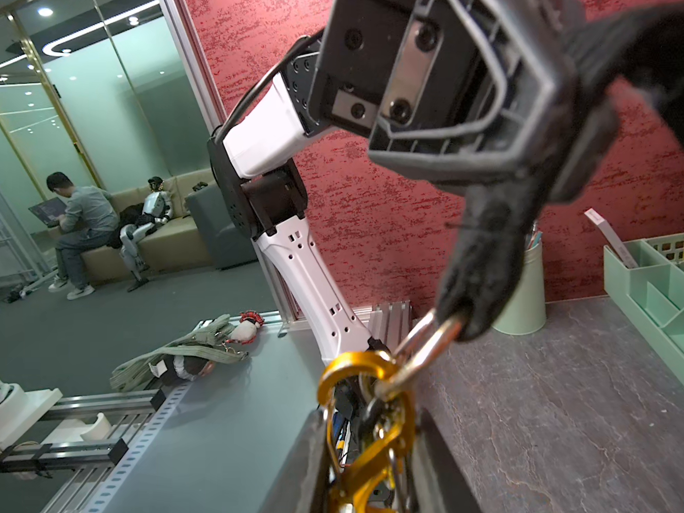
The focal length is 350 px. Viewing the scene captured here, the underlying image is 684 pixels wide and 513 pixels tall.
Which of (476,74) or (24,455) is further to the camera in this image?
(24,455)

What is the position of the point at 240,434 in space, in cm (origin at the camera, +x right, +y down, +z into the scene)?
(-17.0, 28.1, 63.0)

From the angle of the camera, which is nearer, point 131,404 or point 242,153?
point 242,153

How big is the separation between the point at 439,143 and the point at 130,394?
2.892 feet

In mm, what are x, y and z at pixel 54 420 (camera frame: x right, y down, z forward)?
(-613, 326, 815)

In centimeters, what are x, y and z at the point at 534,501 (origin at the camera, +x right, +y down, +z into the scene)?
(22.4, 26.3, 40.7)

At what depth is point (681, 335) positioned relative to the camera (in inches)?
19.04

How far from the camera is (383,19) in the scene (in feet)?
0.363

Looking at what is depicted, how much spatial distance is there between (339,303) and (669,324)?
482mm

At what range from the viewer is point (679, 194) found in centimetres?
58.2

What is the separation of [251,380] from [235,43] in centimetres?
61.4

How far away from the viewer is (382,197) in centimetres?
70.6

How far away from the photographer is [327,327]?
0.458 meters

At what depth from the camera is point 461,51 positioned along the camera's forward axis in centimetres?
9.4

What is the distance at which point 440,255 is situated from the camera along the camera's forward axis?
2.419ft

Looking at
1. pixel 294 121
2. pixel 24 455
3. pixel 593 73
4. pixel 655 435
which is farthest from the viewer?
pixel 24 455

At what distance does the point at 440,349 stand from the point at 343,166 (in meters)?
0.646

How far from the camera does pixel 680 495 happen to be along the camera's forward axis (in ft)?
1.200

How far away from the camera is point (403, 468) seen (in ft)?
0.300

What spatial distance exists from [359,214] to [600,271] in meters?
0.506

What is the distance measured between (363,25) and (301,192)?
0.358m

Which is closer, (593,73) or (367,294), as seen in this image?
(593,73)

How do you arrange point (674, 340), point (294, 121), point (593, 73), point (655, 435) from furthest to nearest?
point (674, 340)
point (655, 435)
point (294, 121)
point (593, 73)
